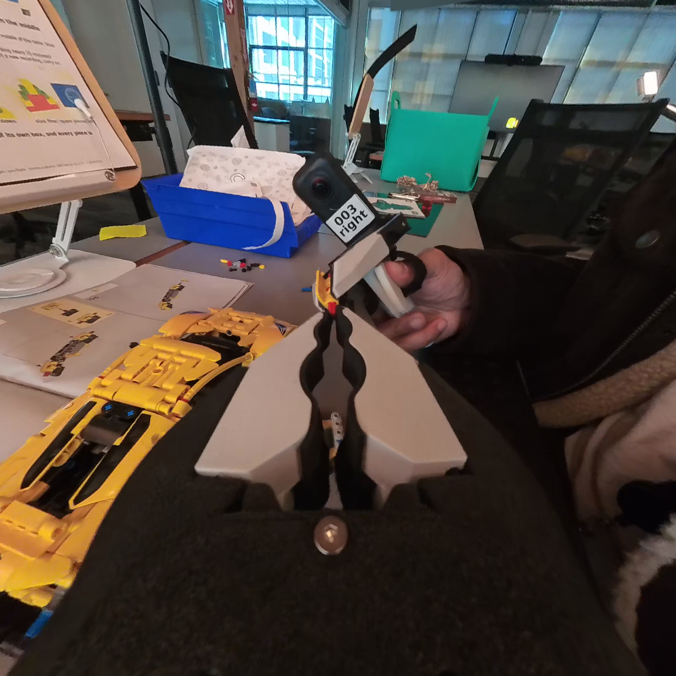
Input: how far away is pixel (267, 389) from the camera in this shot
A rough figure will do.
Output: 9 centimetres from the camera.
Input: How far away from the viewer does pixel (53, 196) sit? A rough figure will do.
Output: I'd estimate 32 centimetres.
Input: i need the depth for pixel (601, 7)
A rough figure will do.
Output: Roughly 427 centimetres.
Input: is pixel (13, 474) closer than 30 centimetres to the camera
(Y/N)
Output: Y
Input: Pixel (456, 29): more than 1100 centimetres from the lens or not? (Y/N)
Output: N
